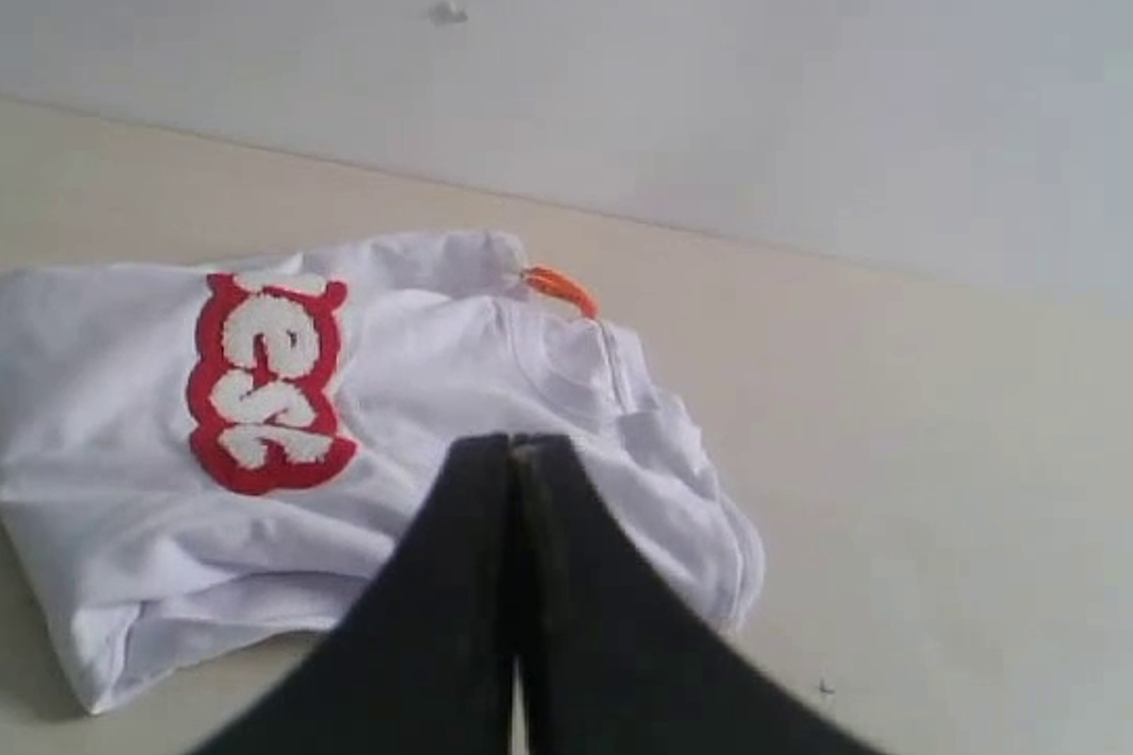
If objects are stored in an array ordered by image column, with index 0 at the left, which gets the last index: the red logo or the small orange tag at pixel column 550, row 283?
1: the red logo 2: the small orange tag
2
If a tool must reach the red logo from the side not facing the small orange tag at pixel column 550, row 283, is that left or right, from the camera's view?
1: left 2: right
1
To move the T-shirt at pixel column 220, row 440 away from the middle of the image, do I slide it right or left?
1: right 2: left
2
